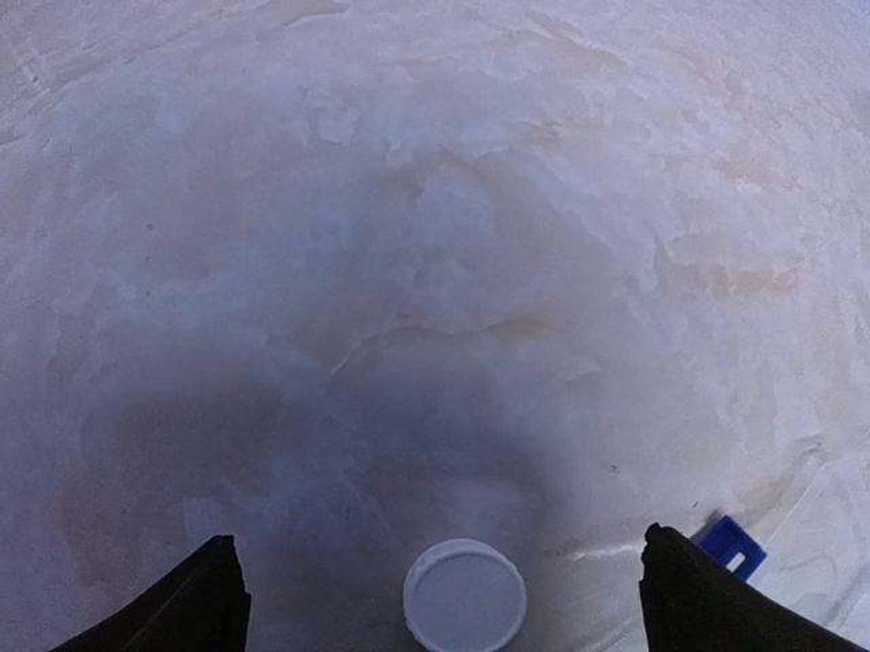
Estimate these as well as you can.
Check the wrist cam and decide if the hand goes up or down to aim at the white cap at pixel (464, 596).
down
How far back from the lens is the white cap at pixel (464, 596) (mm)? No need to be exact.
99
How far sideways must you move the gripper to be aligned with the white cap at pixel (464, 596) (mm)? No need to be exact.
5 right
